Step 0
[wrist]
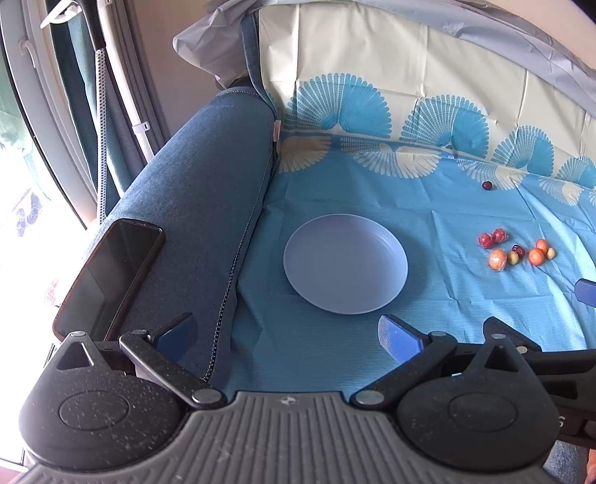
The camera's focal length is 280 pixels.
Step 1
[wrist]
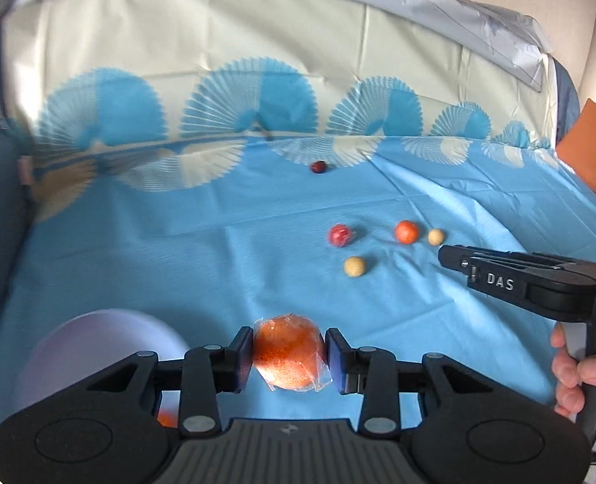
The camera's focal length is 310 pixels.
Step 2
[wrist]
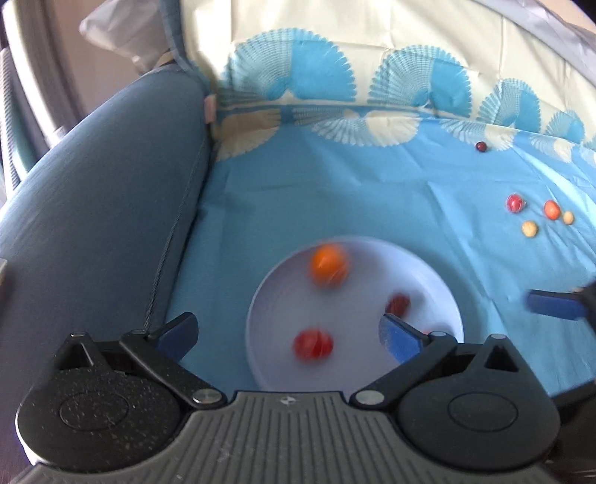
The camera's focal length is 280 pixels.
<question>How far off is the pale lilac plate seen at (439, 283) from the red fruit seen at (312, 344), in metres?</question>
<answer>0.140 meters</answer>
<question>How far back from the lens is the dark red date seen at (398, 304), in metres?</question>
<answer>Close to 0.250 meters.</answer>
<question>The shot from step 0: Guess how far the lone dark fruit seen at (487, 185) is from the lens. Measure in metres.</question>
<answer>About 0.546 meters.</answer>
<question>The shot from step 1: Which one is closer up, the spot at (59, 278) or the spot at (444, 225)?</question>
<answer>The closer one is the spot at (59, 278).</answer>
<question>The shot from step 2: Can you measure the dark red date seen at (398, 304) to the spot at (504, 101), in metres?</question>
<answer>Straight line: 0.630 meters.</answer>
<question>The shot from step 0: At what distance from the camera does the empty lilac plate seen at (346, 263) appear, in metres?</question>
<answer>0.428 meters, roughly.</answer>
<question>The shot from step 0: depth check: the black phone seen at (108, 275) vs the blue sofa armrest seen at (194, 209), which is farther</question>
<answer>Probably the blue sofa armrest.</answer>
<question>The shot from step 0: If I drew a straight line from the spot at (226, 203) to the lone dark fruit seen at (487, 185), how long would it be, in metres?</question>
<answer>Around 0.605 meters, point to point.</answer>
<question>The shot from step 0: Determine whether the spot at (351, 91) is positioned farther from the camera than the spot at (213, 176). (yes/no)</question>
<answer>Yes.</answer>
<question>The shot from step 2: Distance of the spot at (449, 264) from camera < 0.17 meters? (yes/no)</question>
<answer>No.</answer>
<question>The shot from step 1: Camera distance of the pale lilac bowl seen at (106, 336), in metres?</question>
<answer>Roughly 0.261 meters from the viewpoint.</answer>
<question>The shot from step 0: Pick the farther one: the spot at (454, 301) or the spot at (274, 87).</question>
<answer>That's the spot at (274, 87).</answer>
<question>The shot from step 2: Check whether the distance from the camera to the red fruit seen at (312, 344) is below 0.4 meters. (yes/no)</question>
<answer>Yes.</answer>
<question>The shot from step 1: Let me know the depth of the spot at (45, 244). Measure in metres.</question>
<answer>Roughly 0.352 meters.</answer>
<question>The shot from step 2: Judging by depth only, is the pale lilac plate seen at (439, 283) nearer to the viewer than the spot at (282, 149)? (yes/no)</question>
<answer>Yes.</answer>
